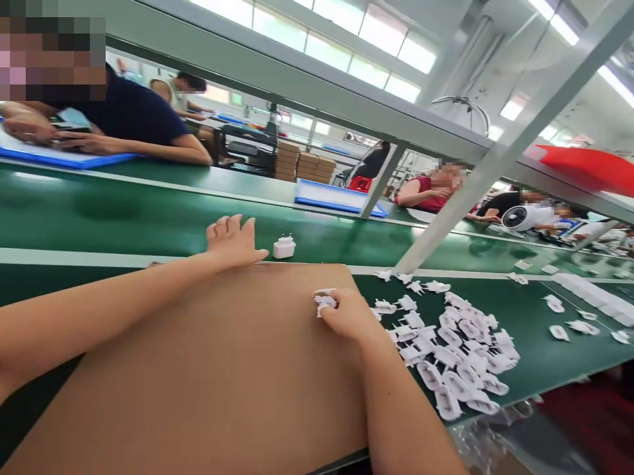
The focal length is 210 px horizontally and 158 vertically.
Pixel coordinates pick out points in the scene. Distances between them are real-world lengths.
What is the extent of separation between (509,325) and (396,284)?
411 millimetres

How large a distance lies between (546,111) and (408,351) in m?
0.570

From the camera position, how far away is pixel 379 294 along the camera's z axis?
0.466 metres

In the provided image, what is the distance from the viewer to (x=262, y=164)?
3.524 metres

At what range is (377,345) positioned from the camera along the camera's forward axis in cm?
25.3

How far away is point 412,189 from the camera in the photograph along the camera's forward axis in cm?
133.1

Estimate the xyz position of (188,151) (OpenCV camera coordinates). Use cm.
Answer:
(-53.1, -49.0, 102.8)

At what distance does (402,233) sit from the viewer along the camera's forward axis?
1091mm

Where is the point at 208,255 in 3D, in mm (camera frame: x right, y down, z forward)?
(-176, 40, 394)

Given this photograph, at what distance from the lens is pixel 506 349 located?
13.96 inches

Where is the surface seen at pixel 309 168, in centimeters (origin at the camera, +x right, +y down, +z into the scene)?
(-9.6, -138.9, 325.1)

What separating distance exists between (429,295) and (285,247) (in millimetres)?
404

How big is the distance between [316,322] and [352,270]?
20.6cm

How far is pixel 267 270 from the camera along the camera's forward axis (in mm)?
505

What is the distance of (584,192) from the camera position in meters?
0.456

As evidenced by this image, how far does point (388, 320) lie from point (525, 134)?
20.25 inches

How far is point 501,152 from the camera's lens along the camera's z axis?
1.035 ft
